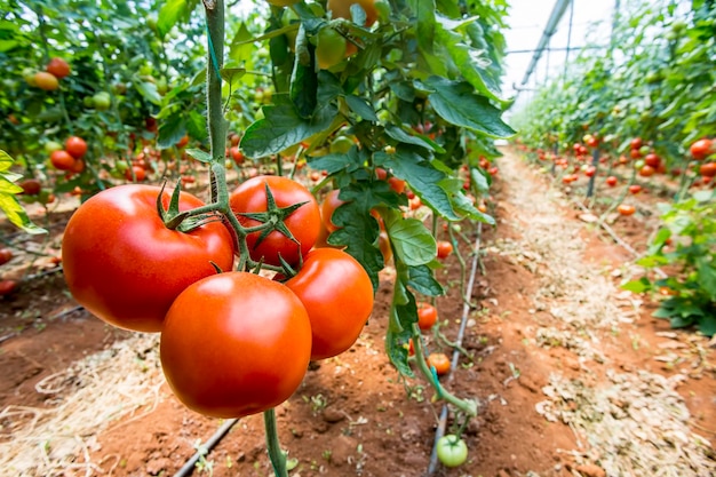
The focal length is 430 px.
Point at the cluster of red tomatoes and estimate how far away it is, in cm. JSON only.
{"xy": [209, 304], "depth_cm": 19.0}
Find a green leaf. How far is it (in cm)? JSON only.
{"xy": [284, 127], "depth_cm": 28.9}
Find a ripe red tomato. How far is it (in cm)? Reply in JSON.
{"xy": [137, 255], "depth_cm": 19.7}
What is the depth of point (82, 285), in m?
0.20
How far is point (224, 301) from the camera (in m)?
0.19
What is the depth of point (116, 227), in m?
0.20
